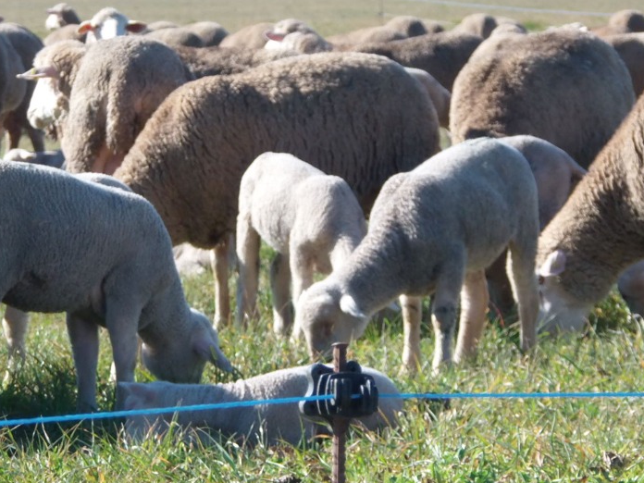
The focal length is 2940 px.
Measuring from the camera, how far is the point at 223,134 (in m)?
17.6

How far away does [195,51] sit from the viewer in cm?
2295

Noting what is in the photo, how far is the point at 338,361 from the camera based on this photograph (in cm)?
555

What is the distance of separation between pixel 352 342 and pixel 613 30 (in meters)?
26.9

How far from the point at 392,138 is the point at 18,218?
7.10 m

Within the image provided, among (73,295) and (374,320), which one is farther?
(374,320)

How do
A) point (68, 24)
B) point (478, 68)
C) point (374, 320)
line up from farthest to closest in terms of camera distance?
point (68, 24) → point (478, 68) → point (374, 320)

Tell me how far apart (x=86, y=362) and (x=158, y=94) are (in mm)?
7515

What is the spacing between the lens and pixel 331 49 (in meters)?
31.0

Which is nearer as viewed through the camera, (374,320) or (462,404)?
(462,404)

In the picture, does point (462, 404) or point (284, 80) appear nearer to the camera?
point (462, 404)

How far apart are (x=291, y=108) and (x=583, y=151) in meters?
3.36

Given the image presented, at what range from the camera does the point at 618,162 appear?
16.9 m

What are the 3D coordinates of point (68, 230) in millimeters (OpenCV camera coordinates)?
(-984, -41, 11414)

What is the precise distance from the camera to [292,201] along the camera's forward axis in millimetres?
15076

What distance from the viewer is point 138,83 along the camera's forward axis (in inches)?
758

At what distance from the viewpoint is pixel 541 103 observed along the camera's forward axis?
784 inches

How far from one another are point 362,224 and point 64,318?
228cm

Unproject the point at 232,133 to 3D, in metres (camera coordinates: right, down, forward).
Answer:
(-0.54, -0.65, 17.65)

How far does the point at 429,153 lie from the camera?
718 inches

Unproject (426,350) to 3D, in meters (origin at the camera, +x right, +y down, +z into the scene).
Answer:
(0.53, 0.55, 14.81)

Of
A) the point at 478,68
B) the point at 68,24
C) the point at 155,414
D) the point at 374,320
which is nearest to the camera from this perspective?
the point at 155,414

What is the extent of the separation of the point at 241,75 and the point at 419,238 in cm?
533
